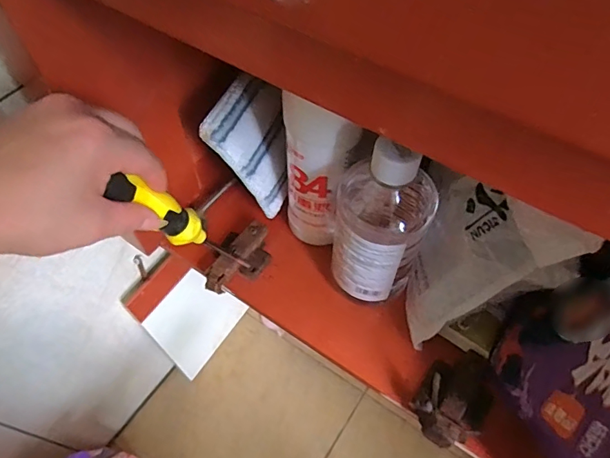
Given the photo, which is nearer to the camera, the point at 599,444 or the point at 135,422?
the point at 599,444

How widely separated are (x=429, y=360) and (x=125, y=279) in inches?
14.94

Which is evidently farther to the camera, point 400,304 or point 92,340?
point 92,340

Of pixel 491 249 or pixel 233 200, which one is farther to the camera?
pixel 233 200

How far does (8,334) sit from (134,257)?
15.4cm

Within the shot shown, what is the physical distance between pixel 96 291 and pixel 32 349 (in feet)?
0.285

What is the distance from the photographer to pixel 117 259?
53.7 centimetres

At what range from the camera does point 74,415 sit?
62.5 centimetres

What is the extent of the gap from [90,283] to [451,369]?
1.301 feet

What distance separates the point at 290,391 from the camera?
784 mm

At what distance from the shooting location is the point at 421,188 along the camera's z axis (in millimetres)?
308

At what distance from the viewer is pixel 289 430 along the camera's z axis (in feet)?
2.471

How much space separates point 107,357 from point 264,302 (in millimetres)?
323

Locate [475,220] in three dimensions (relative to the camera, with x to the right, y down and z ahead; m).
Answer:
(0.122, -0.006, 0.324)

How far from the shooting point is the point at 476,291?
1.096ft

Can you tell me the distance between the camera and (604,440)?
0.229 metres

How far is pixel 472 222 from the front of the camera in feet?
1.067

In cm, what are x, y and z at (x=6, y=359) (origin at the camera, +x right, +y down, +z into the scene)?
(-30.8, 13.5, 46.7)

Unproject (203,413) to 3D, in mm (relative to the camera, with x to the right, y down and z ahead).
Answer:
(-173, 313, 769)

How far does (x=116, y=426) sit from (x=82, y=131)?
66.2 centimetres

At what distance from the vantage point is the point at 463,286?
1.119ft

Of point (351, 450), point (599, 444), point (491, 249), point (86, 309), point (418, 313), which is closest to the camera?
point (599, 444)

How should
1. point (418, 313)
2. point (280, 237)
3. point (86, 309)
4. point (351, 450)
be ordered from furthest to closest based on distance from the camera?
point (351, 450)
point (86, 309)
point (280, 237)
point (418, 313)
